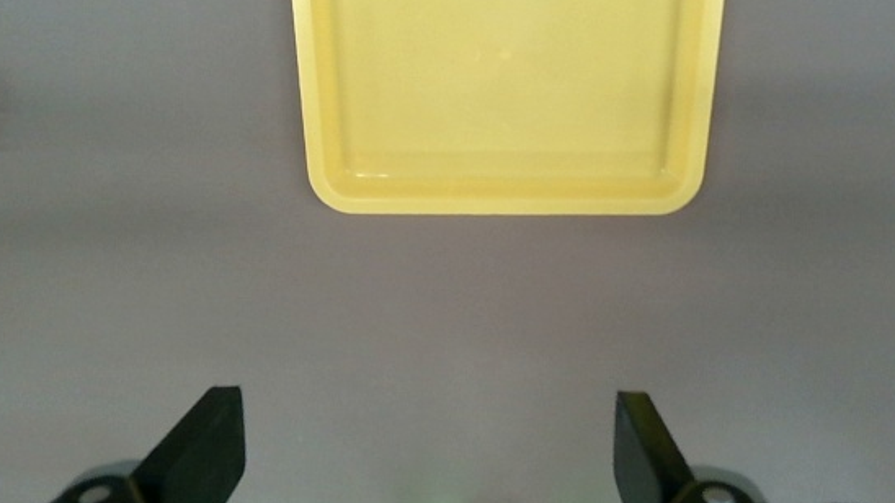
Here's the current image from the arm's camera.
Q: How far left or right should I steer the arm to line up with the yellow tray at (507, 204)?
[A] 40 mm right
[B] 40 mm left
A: [A] 40 mm right
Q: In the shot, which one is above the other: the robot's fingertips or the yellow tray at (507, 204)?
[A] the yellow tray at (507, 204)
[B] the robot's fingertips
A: [A] the yellow tray at (507, 204)
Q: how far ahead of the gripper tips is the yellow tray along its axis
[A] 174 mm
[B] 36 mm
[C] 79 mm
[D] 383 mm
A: [D] 383 mm
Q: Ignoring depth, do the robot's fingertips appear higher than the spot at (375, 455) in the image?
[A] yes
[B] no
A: [A] yes
